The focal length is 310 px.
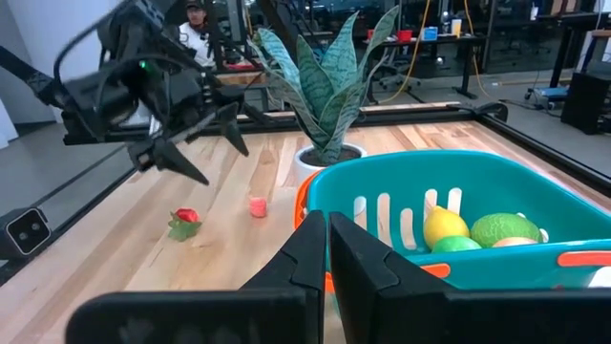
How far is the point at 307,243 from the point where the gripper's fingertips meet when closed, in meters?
0.032

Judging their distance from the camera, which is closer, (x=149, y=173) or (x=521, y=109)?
(x=149, y=173)

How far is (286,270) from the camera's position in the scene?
6.5 centimetres

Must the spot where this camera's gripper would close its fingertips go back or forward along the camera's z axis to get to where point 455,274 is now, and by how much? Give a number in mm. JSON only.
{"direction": "forward", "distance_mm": 88}

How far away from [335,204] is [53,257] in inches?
13.59

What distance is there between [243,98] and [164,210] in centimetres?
20.4

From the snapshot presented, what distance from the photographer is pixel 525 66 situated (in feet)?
11.948

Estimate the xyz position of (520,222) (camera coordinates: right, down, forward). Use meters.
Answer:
(0.191, 0.044, 0.272)

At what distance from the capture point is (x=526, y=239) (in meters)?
0.254

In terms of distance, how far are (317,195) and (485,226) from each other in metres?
0.161

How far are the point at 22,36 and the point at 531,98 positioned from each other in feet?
16.761

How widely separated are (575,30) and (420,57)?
1430 mm

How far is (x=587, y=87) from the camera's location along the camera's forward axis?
2.402m

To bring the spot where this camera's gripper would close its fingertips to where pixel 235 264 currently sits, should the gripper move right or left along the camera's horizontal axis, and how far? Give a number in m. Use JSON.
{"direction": "left", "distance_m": 0.089}

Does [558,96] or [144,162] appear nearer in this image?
[144,162]

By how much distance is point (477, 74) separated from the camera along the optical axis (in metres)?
3.652

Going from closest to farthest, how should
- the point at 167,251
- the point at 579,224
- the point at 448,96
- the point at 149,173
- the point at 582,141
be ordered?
the point at 579,224, the point at 167,251, the point at 149,173, the point at 582,141, the point at 448,96

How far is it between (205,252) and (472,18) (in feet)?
13.320

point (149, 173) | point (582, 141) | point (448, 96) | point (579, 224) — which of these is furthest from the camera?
point (448, 96)

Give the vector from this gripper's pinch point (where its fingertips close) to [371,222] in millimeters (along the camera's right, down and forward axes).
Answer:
(57, 32, 204)

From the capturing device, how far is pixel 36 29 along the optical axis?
9.970 ft

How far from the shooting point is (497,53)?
3595 mm

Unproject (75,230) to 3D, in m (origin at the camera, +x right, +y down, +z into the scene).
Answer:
(-0.309, 0.079, 0.415)

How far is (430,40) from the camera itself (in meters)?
3.153

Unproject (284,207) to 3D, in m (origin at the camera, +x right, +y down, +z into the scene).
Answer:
(-0.030, 0.052, 0.451)

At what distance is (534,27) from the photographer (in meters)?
3.468
